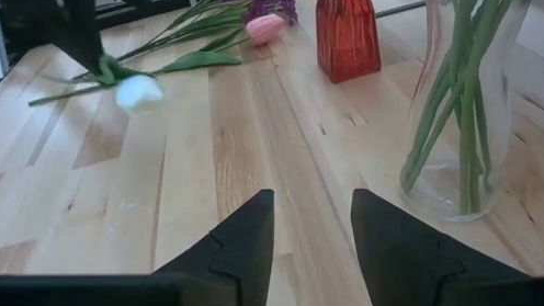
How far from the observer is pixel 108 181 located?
302 mm

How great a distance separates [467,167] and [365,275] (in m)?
0.133

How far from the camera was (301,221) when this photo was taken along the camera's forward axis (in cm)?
23.2

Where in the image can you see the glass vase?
(471,74)

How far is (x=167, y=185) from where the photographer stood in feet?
0.931

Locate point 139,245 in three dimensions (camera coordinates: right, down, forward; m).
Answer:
(-0.089, 0.062, 0.244)

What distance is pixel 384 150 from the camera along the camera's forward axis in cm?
26.5

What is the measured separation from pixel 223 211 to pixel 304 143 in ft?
0.283

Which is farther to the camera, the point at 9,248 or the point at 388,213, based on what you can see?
the point at 9,248

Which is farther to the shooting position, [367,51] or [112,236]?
[367,51]

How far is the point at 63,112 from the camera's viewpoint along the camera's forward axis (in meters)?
0.416

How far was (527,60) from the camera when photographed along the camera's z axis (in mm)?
313

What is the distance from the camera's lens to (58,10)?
0.289 meters

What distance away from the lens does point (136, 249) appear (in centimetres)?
24.2

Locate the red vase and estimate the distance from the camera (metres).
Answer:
[350,17], 0.317 metres

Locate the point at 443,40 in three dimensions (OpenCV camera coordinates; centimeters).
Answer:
(8.0, -5.3, 16.2)

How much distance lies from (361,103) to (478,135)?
13.8cm

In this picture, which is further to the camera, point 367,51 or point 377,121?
point 367,51

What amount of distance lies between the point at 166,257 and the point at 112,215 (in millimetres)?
68
